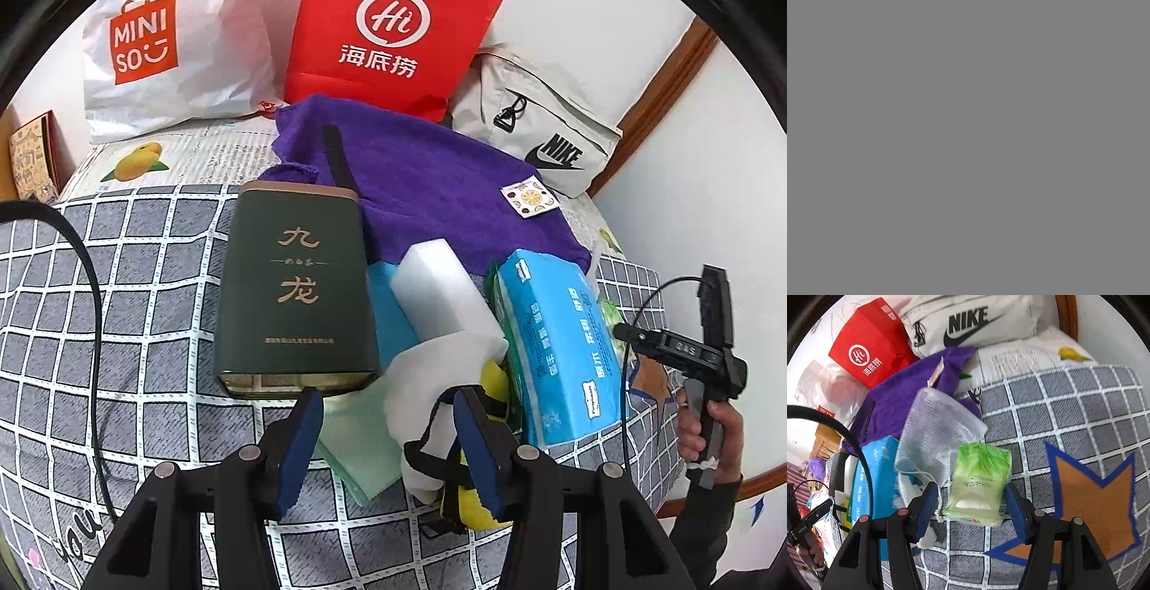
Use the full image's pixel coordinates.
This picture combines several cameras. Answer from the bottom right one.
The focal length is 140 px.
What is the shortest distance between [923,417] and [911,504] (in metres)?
0.096

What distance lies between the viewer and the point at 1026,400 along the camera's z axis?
152mm

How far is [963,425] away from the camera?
0.157 metres

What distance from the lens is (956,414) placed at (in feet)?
0.502

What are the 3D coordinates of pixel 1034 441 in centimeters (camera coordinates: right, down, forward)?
(6.7, -0.9, 13.9)

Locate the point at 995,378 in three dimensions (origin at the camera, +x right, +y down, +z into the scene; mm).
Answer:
(39, -114, 201)

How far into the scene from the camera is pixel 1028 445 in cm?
14.0

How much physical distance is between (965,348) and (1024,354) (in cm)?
12.0

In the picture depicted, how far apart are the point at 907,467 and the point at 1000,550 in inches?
5.44

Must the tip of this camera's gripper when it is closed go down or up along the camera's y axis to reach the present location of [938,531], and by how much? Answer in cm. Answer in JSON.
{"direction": "down", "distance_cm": 5.8}

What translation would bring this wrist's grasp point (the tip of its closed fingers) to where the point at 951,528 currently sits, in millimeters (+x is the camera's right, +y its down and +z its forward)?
(-22, 47, 2)

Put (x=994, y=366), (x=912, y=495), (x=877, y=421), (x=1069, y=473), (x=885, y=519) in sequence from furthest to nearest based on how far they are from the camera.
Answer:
(x=877, y=421), (x=994, y=366), (x=912, y=495), (x=1069, y=473), (x=885, y=519)

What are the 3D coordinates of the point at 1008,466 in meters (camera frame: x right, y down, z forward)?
(0.033, 0.015, 0.119)

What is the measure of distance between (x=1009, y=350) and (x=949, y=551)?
0.331 m

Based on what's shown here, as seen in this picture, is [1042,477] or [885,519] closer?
[885,519]

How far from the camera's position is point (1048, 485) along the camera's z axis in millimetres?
117

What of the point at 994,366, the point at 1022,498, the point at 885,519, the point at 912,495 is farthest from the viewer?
the point at 994,366

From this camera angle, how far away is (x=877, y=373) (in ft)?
1.044

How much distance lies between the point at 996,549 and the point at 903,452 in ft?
0.471

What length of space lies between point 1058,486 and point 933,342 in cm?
33.6

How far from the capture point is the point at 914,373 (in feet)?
0.922

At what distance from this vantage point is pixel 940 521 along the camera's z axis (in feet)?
0.462

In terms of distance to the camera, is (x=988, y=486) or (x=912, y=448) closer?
(x=988, y=486)

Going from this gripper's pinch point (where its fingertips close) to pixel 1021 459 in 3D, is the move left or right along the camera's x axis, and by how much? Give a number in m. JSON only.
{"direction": "right", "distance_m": 0.051}

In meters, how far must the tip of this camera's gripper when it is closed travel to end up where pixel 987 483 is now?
0.021

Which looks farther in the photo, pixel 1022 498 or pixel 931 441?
pixel 931 441

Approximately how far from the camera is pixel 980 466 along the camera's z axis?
0.394 feet
